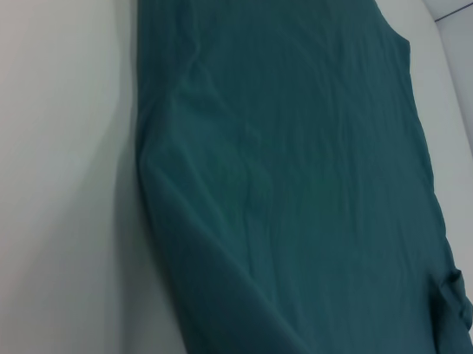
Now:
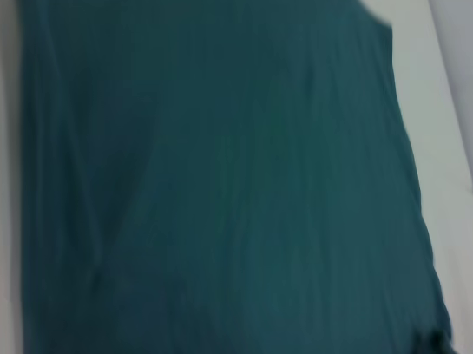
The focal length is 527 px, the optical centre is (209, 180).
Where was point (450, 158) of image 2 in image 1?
out of view
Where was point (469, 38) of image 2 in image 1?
out of view
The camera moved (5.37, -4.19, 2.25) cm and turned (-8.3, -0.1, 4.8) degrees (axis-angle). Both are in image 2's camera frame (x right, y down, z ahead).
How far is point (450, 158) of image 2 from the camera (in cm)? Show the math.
In image 1: out of view, so can't triangulate
Depth ≈ 78.9 cm
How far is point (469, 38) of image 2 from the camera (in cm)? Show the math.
In image 1: out of view, so can't triangulate
Depth ≈ 93.9 cm
